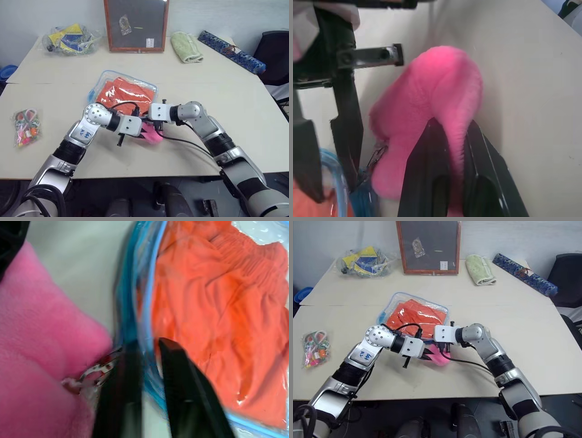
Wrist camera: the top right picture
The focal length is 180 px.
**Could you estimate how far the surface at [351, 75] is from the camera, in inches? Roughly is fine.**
I'd say 4 in.

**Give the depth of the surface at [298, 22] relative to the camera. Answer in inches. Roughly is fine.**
About 3 in from the camera.

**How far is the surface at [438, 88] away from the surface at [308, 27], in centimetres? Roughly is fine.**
Roughly 7 cm.

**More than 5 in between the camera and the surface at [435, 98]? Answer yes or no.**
no

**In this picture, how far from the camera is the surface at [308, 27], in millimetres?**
80 mm.

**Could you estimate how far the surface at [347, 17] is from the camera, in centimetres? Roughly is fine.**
I'd estimate 10 cm.

